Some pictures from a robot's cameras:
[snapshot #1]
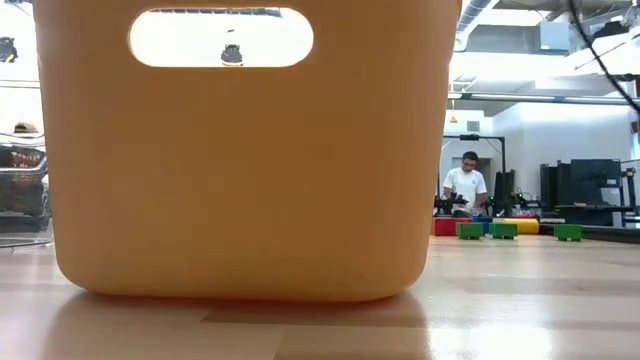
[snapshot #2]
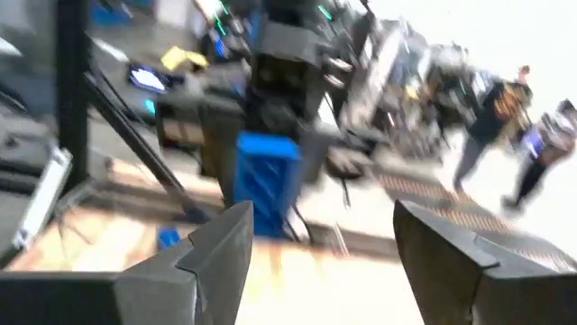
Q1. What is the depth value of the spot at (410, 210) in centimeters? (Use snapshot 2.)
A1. 9.3

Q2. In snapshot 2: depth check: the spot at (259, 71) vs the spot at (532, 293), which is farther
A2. spot at (259, 71)

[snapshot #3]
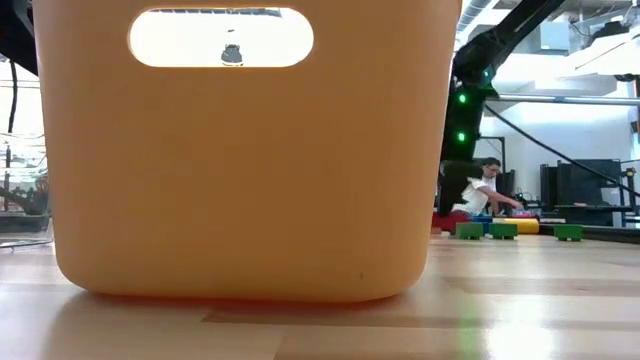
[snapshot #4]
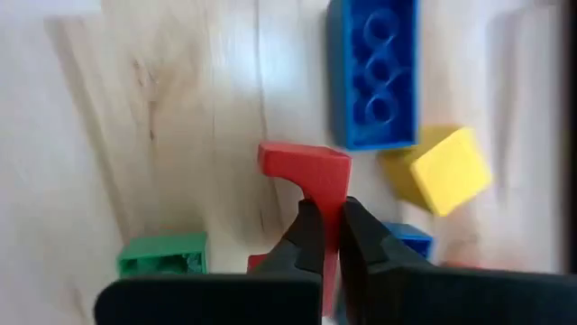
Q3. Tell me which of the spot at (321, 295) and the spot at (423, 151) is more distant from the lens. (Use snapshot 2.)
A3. spot at (423, 151)

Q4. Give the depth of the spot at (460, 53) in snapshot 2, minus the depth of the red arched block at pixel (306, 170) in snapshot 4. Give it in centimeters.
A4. 338.3

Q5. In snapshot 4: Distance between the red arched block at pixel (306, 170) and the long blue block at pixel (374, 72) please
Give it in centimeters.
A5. 5.6

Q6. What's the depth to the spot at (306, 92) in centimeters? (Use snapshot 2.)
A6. 22.5

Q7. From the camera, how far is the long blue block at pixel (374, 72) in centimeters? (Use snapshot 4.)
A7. 12.2

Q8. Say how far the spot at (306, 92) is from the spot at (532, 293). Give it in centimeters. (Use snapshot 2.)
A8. 19.4

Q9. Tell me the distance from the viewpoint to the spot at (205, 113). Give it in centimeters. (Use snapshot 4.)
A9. 12.9

